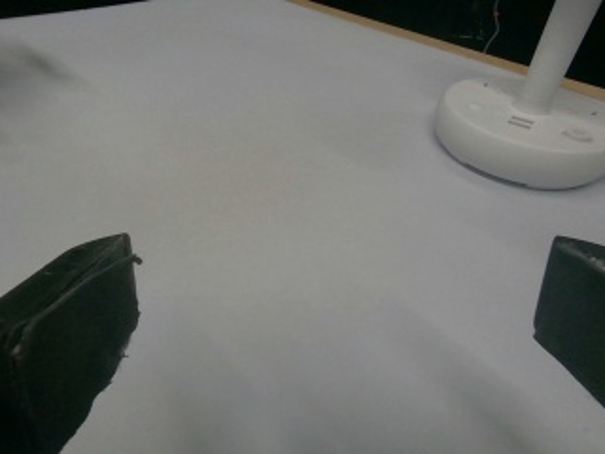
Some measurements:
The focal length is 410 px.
Input: Camera-to-spot at pixel (55, 303) range? Measure in millimeters. Just the number.
Output: 62
Input: How much greater is the camera distance to the spot at pixel (258, 294) than to the spot at pixel (50, 292)? Measure in millimeters. Just the number.
Output: 120
Input: distance from camera to the spot at pixel (50, 188)? Measure in millimeters. Just the number.
Output: 233
